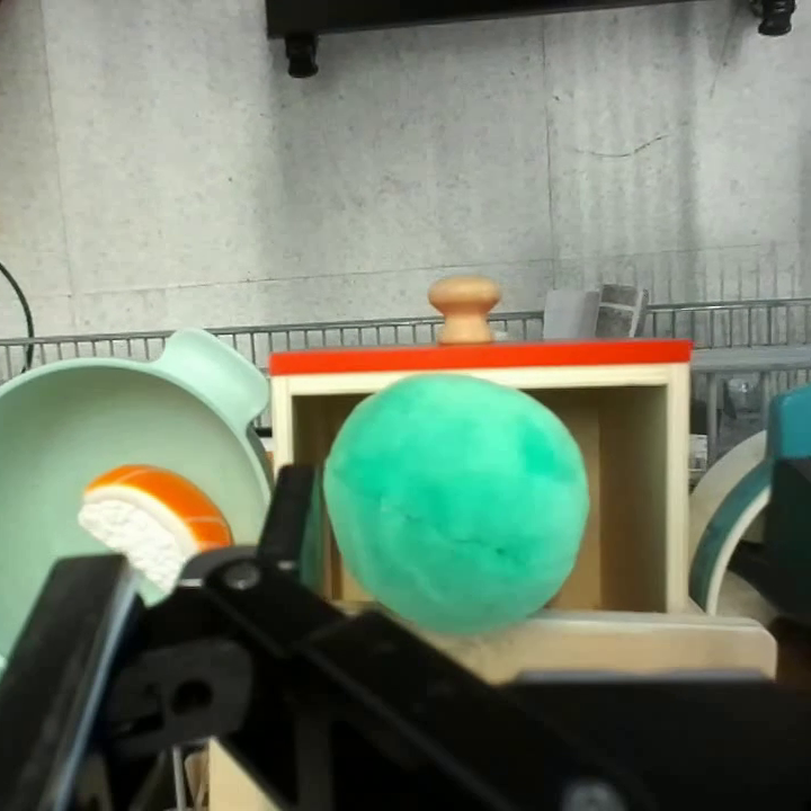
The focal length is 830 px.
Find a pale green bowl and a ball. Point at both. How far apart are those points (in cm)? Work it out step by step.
Pale green bowl: at (91, 415), depth: about 30.2 cm
Ball: at (457, 491), depth: about 18.2 cm
Offset in the image plane: about 12.6 cm
Depth offset = 30.2 - 18.2 = 12.0 cm
Total distance = sqrt(offset in the image plane^2 + depth offset^2) = sqrt(12.6^2 + 12.0^2) = 17.4 cm
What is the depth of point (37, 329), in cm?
103.8
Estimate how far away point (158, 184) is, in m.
1.01
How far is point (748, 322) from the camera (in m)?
0.89
